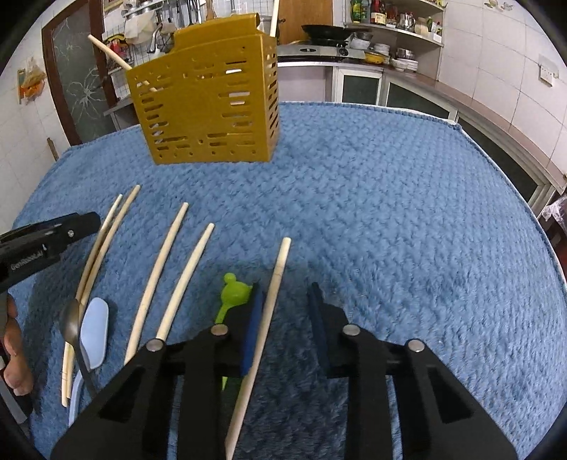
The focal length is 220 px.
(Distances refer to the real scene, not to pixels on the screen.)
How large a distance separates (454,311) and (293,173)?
180mm

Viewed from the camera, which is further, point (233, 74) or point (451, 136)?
point (451, 136)

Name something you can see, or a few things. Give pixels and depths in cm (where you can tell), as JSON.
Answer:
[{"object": "lime green plastic utensil", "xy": [232, 294], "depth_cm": 11.6}, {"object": "dull metal spoon bowl", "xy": [71, 324]}, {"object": "pale blue spoon bowl", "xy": [95, 333]}, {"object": "single wooden stick", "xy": [273, 301], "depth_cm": 12.1}]

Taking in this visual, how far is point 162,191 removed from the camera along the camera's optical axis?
0.635ft

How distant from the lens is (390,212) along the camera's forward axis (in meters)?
0.17

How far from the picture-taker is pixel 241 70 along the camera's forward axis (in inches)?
5.68

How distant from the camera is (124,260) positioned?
0.14 metres

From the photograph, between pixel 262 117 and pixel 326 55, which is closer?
pixel 262 117

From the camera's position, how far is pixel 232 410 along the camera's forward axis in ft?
0.27

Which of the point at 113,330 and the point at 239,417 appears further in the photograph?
the point at 113,330

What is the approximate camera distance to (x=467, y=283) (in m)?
0.12

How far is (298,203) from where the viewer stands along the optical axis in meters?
0.17

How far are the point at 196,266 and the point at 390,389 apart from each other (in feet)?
0.47

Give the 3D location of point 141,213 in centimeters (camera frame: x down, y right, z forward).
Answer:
(-1.8, -13.5, 17.5)

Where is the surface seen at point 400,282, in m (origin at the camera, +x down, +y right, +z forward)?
(0.033, 0.076, 0.126)

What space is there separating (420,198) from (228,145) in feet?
0.64

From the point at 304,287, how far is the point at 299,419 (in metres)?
0.08

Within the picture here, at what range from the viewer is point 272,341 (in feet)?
0.35
